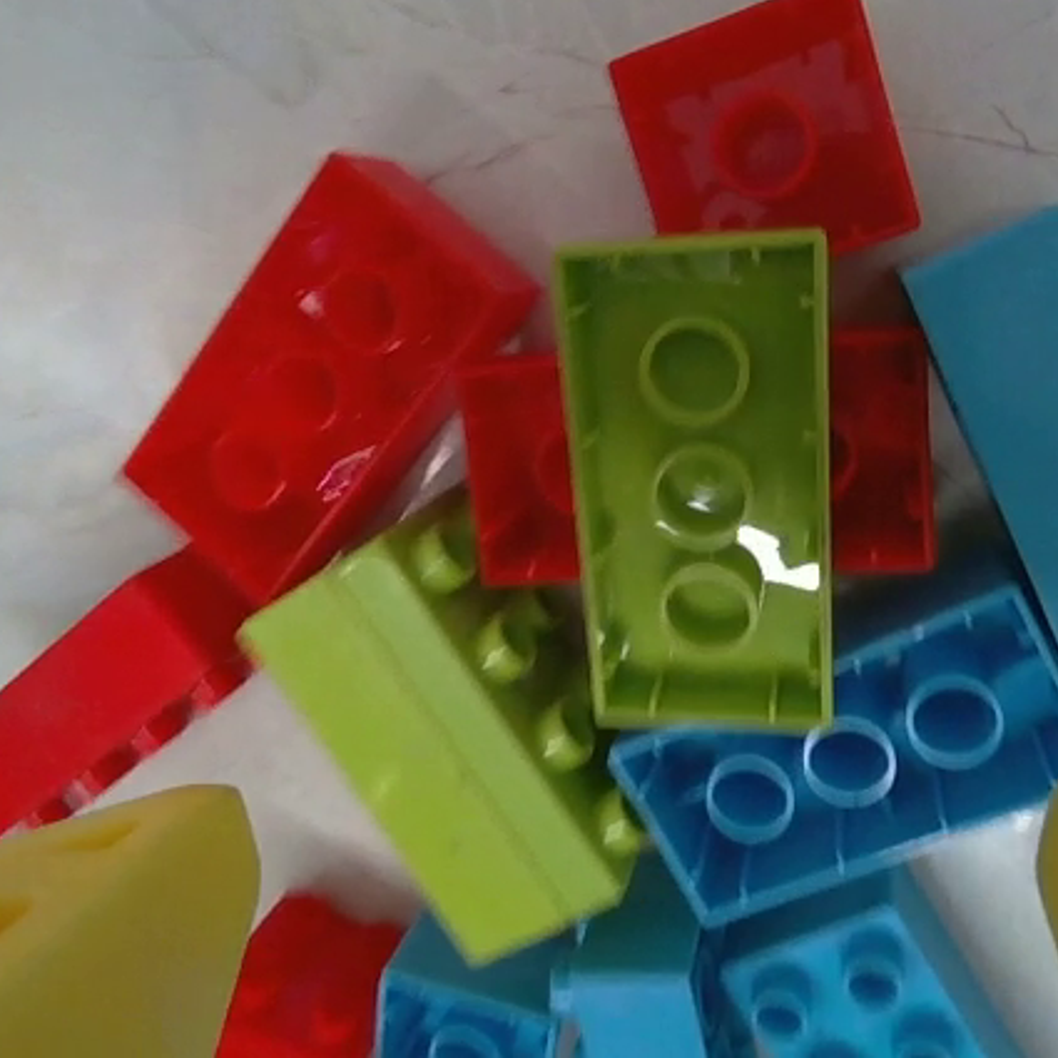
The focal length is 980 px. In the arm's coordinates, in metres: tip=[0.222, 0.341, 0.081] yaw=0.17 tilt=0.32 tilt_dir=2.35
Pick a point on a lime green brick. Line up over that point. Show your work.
Lime green brick: pixel (693, 334)
Spot straight below the gripper: (697, 666)
Gap right in the image ≈ 0.001 m
Gap up in the image ≈ 0.045 m
Image right, in the arm's axes = (cos(yaw), sin(yaw)) = (cos(0.17), sin(0.17)) = (0.986, 0.169)
Image up, in the arm's axes = (-sin(yaw), cos(yaw)) = (-0.169, 0.986)
Move = gap right × image right + gap up × image up = 0.001 × (0.986, 0.169) + 0.045 × (-0.169, 0.986) = (-0.007, 0.045) m
Target = tip + move = (0.222, 0.341) + (-0.007, 0.045) = (0.215, 0.386) m
Distance to move = √((-0.007)² + 0.045²) = 0.046 m
Already lined up (within 0.02 m)? 0.046 ≥ 0.02, so no
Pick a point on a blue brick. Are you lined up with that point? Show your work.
Blue brick: pixel (1051, 387)
Spot straight below the gripper: (697, 666)
Gap right in the image ≈ 0.042 m
Gap up in the image ≈ 0.038 m
Image right, in the arm's axes = (cos(yaw), sin(yaw)) = (cos(0.17), sin(0.17)) = (0.986, 0.169)
Image up, in the arm's axes = (-sin(yaw), cos(yaw)) = (-0.169, 0.986)
Move = gap right × image right + gap up × image up = 0.042 × (0.986, 0.169) + 0.038 × (-0.169, 0.986) = (0.035, 0.045) m
Target = tip + move = (0.222, 0.341) + (0.035, 0.045) = (0.257, 0.386) m
Distance to move = √(0.035² + 0.045²) = 0.057 m
Lined up (within 0.02 m)? 0.057 ≥ 0.02, so no
